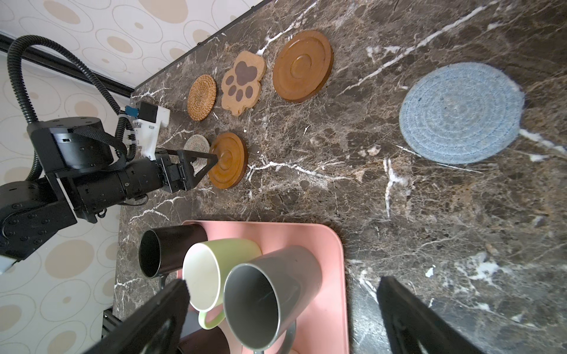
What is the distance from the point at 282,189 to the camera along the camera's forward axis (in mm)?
337

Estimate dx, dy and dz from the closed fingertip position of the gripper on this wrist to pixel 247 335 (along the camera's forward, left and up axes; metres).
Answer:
(0.123, 0.038, -0.114)

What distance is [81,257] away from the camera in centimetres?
62.9

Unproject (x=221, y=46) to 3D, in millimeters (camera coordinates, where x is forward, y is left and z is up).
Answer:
(466, 146, 286)

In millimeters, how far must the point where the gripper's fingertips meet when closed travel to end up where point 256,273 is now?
178

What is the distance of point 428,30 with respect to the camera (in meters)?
0.248

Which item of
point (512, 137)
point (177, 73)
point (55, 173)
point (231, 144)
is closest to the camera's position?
point (512, 137)

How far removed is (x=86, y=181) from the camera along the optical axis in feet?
0.902

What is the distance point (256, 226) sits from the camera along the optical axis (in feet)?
1.161

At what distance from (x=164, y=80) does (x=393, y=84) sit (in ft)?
2.036

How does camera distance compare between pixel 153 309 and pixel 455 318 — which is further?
pixel 455 318

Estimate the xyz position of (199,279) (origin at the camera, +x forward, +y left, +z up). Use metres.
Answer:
(0.298, 0.126, -0.146)

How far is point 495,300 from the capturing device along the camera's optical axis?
19.5 centimetres

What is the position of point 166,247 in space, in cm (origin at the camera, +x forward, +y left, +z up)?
(34.9, 20.6, -11.7)

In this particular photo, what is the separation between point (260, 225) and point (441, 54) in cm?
33.8

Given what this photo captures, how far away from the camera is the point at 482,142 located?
208 millimetres

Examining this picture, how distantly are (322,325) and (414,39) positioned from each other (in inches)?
14.91

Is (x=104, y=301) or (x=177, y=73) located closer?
(x=177, y=73)

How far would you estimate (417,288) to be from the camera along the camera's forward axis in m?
0.229

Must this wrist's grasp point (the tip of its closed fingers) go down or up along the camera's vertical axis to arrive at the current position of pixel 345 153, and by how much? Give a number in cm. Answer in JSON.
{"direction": "up", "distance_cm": 8.1}

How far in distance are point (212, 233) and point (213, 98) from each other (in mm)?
282

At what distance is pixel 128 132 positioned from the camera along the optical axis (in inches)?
12.70

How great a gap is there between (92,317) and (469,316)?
3.176 feet

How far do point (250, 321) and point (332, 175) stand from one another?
0.671ft

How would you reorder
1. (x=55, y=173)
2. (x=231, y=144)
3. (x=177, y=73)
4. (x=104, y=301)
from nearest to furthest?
(x=55, y=173) < (x=231, y=144) < (x=177, y=73) < (x=104, y=301)

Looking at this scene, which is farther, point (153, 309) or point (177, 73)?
point (177, 73)

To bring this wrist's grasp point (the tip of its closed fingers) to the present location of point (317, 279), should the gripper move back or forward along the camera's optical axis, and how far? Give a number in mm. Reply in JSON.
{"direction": "forward", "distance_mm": 177}
